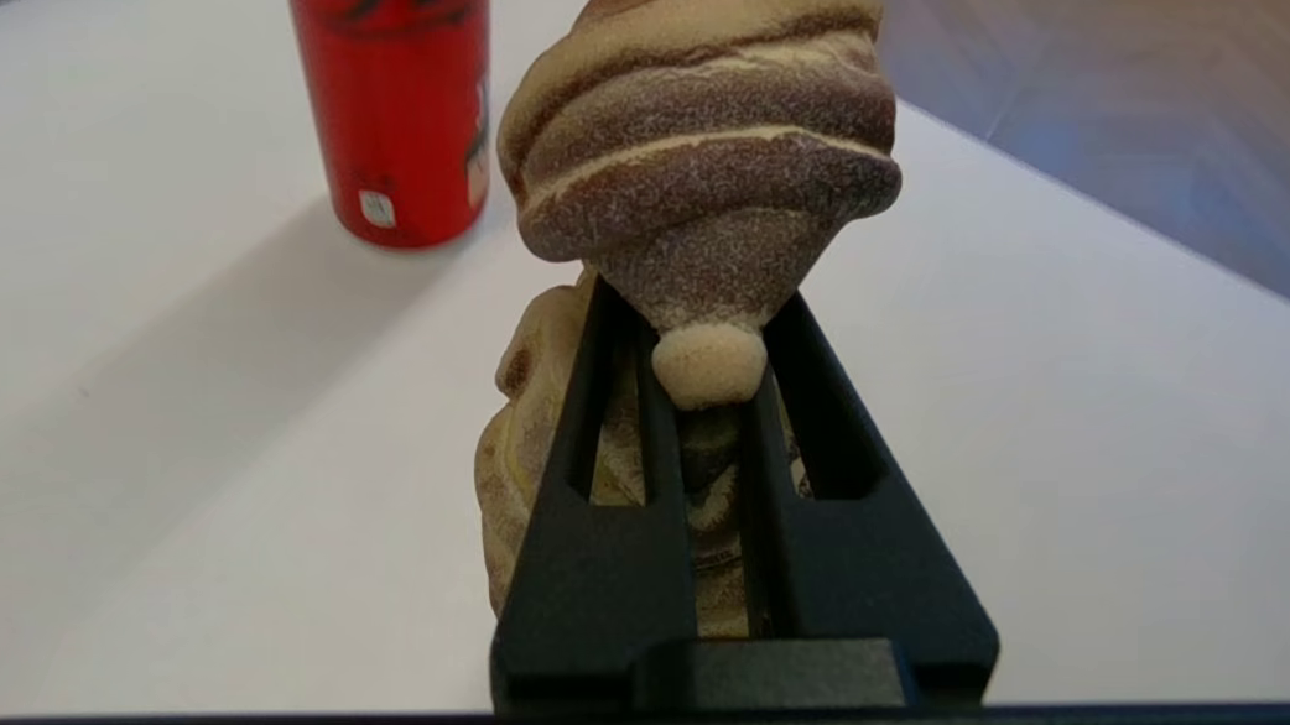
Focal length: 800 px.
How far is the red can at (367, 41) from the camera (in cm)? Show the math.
Physical size: about 5.2 cm
Endpoints: (297, 43), (487, 40)
Apparent size = sqrt((487 - 297)^2 + (43 - 40)^2) = 190 px
Distance = focal length * physical size / apparent size = 800 * 5.2 / 190 = 21.9 cm
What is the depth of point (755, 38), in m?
0.09
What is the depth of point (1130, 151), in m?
1.52
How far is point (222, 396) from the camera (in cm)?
23.7
